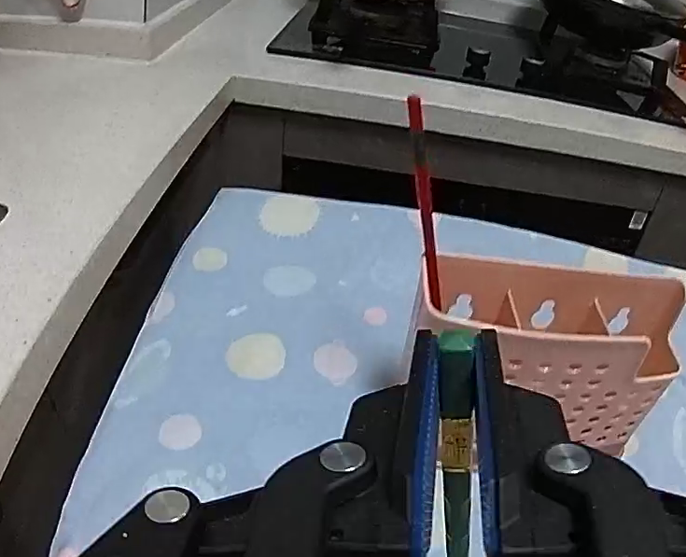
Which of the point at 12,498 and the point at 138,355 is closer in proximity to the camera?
the point at 12,498

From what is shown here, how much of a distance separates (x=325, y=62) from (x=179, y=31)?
0.801 feet

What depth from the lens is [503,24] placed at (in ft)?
3.734

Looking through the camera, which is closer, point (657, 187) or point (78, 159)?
point (78, 159)

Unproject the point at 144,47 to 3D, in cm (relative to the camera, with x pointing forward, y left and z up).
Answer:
(73.5, 29.4, 31.1)

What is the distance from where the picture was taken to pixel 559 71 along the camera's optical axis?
3.012ft

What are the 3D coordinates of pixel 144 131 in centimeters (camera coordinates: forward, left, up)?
(59.7, 22.5, 15.4)

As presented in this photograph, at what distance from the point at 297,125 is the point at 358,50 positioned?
7.01 inches

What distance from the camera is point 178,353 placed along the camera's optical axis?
0.447 m

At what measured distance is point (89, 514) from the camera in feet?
1.083

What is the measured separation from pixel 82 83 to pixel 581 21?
82.4 centimetres

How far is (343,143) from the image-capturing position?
2.646 feet

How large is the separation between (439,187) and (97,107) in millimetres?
498

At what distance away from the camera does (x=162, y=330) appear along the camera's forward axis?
0.464m

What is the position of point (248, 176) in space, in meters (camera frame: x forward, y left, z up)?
(0.864, 0.147, 0.151)

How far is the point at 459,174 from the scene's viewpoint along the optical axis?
32.18 inches

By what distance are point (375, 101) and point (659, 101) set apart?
1.791 feet

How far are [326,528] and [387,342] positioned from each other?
41.2 cm

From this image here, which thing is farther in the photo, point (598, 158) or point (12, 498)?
point (598, 158)

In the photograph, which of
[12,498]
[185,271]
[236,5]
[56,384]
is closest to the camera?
[12,498]

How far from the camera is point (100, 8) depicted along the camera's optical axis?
0.714 meters

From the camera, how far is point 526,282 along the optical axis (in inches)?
14.08

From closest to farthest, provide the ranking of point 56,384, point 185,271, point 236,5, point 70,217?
point 56,384 → point 70,217 → point 185,271 → point 236,5
